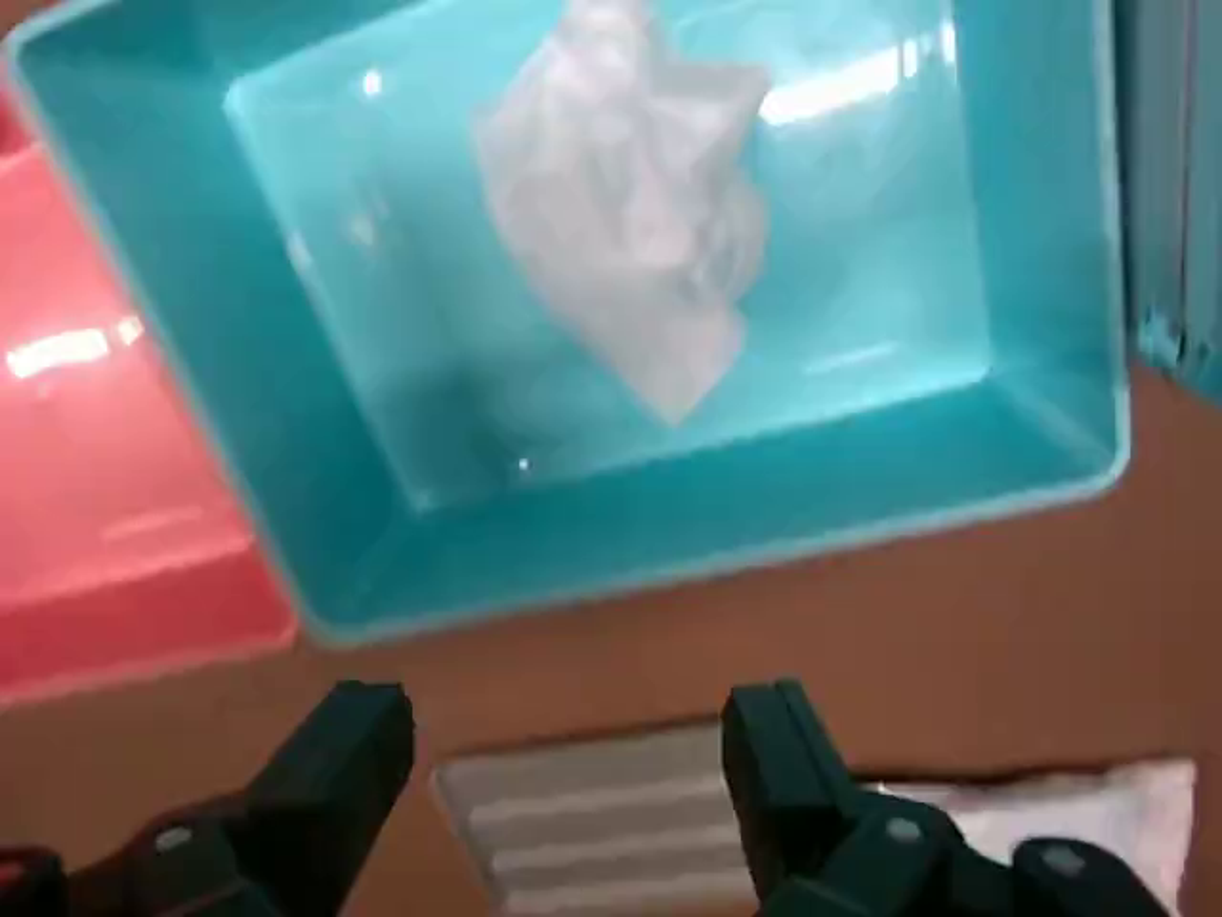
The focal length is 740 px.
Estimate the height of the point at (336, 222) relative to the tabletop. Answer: It's 0.0 cm up.
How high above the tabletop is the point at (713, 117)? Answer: It's 3.3 cm up.
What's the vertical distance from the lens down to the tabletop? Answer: The camera is at 33.8 cm.
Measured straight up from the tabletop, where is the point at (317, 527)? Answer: Its height is 5.6 cm.
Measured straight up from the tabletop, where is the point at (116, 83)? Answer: It's 5.4 cm up.
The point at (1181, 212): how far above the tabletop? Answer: Its height is 11.9 cm.
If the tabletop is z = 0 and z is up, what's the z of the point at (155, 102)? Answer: It's 3.8 cm up.
